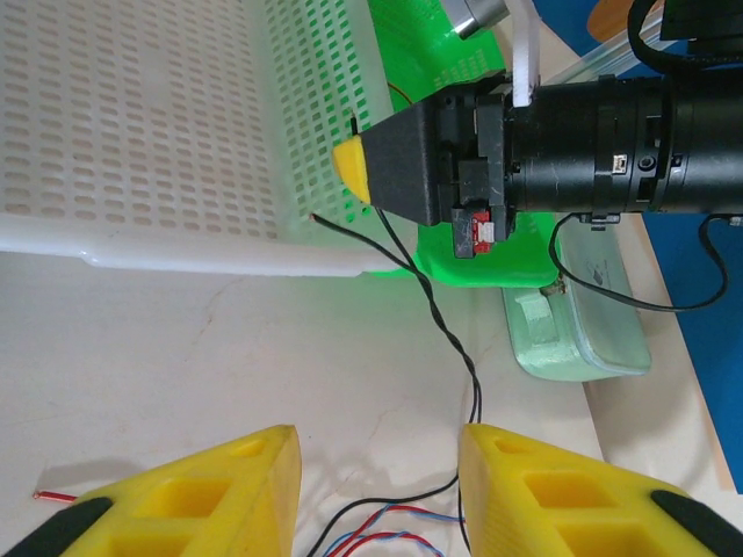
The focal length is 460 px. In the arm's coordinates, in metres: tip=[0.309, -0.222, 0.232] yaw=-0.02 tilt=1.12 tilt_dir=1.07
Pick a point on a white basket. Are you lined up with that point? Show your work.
White basket: pixel (171, 128)
Where the gripper would land, going straight down: (90, 485)
Offset right in the image ≈ -0.011 m, after correcting for the viewing angle (in raw pixels, the point is right of the landing spot)
Offset up in the image ≈ 0.232 m
Image right, in the arm's axes = (cos(yaw), sin(yaw)) = (cos(-0.02), sin(-0.02)) = (1.000, -0.020)
Image up, in the arm's axes = (-sin(yaw), cos(yaw)) = (0.020, 1.000)
Move = offset right × image right + offset up × image up = -0.011 × (1.000, -0.020) + 0.232 × (0.020, 1.000) = (-0.006, 0.232) m
Target = tip + move = (0.309, -0.222) + (-0.006, 0.232) = (0.303, 0.010) m
Length of the move = √((-0.006)² + 0.232²) = 0.232 m
Lined up (within 0.02 m)? 0.232 ≥ 0.02, so no
